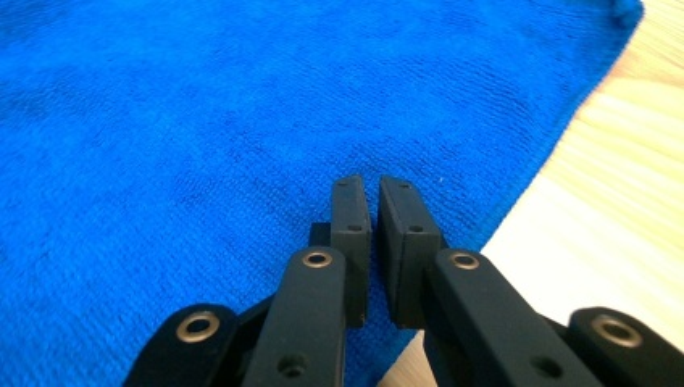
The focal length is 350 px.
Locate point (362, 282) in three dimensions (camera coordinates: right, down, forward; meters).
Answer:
(0.005, 0.020, 0.077)

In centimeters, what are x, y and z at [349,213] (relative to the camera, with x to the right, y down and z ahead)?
(0.2, 0.5, 8.5)

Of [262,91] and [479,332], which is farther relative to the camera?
[262,91]

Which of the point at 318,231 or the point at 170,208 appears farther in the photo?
the point at 170,208

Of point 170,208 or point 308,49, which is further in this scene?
point 308,49

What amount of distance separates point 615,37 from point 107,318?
0.717ft

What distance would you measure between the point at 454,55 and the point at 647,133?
0.256 ft

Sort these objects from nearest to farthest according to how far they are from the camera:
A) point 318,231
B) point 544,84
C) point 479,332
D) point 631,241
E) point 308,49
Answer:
point 479,332
point 318,231
point 631,241
point 544,84
point 308,49

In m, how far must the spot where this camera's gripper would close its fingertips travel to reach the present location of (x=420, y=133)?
0.038

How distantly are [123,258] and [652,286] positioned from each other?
166 millimetres

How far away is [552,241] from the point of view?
0.114 metres

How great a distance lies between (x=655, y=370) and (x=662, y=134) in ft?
0.397

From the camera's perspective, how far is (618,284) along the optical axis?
0.107 m

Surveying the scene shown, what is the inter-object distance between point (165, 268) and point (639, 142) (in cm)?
17.2

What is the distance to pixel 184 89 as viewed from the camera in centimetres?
16.2

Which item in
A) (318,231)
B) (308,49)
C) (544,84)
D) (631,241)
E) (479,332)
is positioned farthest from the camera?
(308,49)

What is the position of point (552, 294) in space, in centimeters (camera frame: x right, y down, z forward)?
(6.4, 3.1, 10.6)

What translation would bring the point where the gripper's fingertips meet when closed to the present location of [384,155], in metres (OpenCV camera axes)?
(0.006, -0.020, 0.011)

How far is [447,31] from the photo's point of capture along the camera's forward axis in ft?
0.519

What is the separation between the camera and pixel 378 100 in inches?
5.49

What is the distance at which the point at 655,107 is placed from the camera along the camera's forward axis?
0.448 feet

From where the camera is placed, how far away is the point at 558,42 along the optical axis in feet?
0.494

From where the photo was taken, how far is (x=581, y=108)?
132 mm

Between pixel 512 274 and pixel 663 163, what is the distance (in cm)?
7.3

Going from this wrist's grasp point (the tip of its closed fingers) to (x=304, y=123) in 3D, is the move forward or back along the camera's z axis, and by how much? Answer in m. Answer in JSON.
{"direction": "forward", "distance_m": 0.027}

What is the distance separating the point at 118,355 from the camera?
0.310 feet

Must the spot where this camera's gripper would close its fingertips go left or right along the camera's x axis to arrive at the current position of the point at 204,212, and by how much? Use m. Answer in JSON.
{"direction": "left", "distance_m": 0.056}
